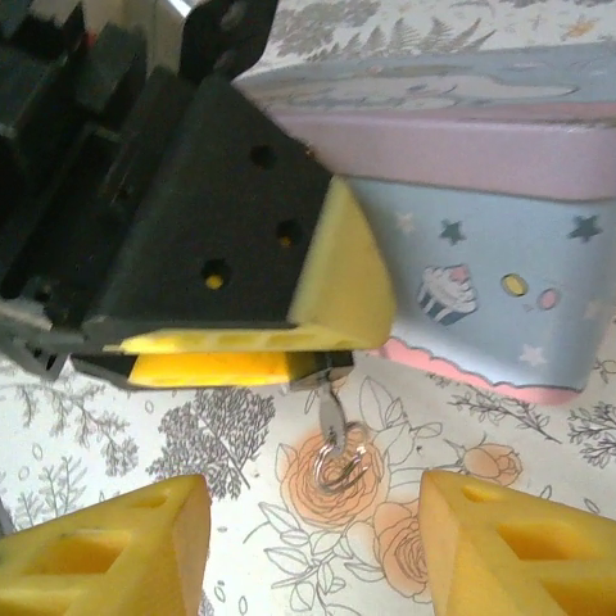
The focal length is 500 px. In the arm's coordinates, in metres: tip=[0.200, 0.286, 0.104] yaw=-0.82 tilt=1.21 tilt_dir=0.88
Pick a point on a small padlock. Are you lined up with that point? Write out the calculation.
Small padlock: pixel (321, 371)
Going straight down, the gripper lands at: (409, 605)
Gap right in the picture ≈ -0.001 m
Gap up in the picture ≈ 0.037 m
Picture right, in the arm's axes = (cos(yaw), sin(yaw)) = (cos(-0.82), sin(-0.82)) = (0.682, -0.731)
Picture up, in the arm's axes = (-sin(yaw), cos(yaw)) = (0.731, 0.682)
Move = gap right × picture right + gap up × picture up = -0.001 × (0.682, -0.731) + 0.037 × (0.731, 0.682) = (0.026, 0.026) m
Goal = tip + move = (0.200, 0.286) + (0.026, 0.026) = (0.226, 0.312) m
Length of the move = √(0.026² + 0.026²) = 0.037 m
Lined up (within 0.02 m)? 0.037 ≥ 0.02, so no
